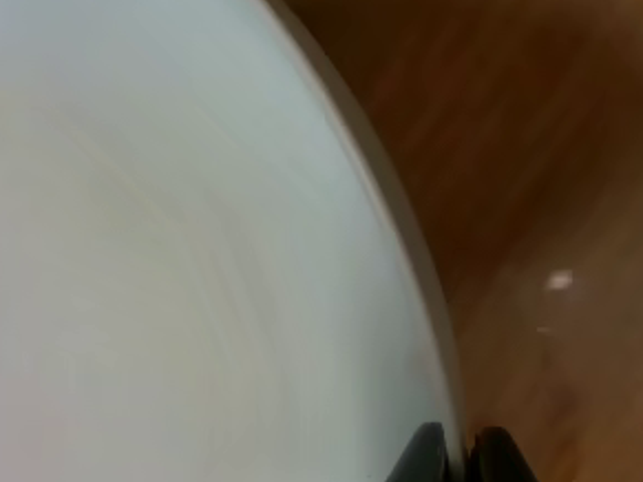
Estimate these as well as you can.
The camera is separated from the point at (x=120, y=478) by 13 centimeters.
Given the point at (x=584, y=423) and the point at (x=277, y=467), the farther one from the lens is the point at (x=584, y=423).
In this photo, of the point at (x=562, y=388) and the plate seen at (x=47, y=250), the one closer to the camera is the plate seen at (x=47, y=250).
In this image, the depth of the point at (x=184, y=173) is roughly 11 centimeters.
